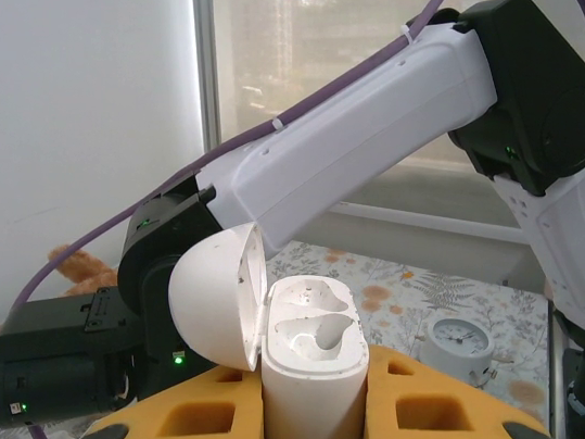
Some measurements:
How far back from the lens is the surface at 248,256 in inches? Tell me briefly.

3.5 inches.

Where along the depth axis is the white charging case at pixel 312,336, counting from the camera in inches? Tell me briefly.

About 3.3 inches.

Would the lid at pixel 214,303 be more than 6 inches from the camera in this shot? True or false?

False

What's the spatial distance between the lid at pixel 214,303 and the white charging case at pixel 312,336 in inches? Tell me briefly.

0.8 inches

